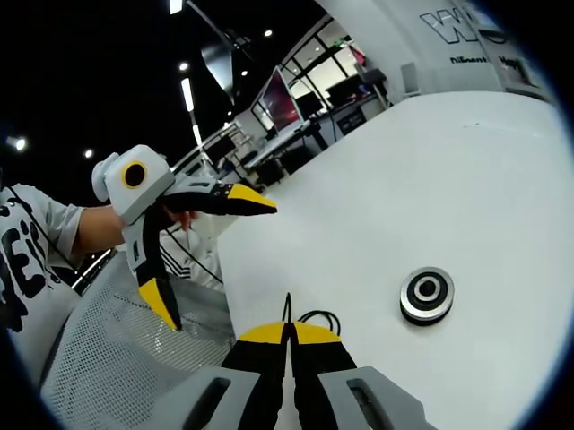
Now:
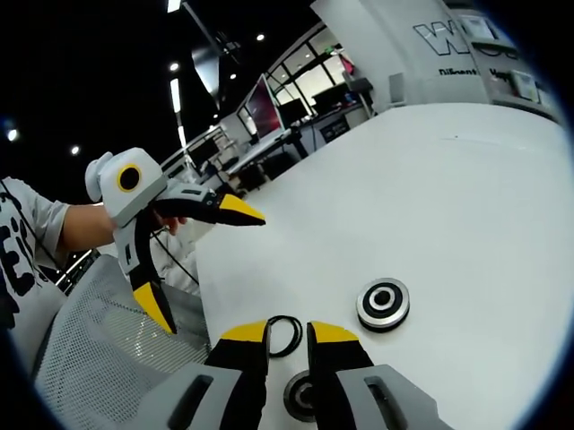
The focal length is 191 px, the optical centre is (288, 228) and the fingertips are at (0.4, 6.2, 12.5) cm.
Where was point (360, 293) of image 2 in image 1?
[404, 283]
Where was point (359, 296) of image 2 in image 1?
[402, 286]
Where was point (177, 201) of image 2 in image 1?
[185, 194]
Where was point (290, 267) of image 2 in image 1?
[320, 259]
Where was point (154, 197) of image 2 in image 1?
[162, 192]
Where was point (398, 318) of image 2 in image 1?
[444, 310]
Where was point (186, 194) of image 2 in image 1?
[194, 187]
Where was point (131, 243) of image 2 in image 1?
[139, 239]
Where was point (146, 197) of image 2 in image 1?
[153, 193]
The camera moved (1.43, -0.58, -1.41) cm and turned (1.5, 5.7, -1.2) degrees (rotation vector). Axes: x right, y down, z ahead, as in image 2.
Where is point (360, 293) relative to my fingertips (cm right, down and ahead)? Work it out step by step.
In image 1: (404, 283)
Lens distortion: too large to triangulate
Estimated depth ~ 13.9 cm
Right of the camera ~ 5.8 cm
Down from the camera ~ 5.2 cm
Offset = (right, down, depth) - fingertips = (5.8, 5.2, 13.9) - (0.4, 6.2, 12.5) = (5.4, -1.0, 1.4) cm
Between the fingers? no
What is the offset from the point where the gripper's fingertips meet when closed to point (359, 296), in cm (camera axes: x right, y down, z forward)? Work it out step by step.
In image 1: (402, 286)
Lens distortion: too large to triangulate
Estimated depth ~ 13.7 cm
Right of the camera ~ 5.6 cm
Down from the camera ~ 5.4 cm
Offset = (right, down, depth) - fingertips = (5.6, 5.4, 13.7) - (0.4, 6.2, 12.5) = (5.2, -0.8, 1.2) cm
Between the fingers? no
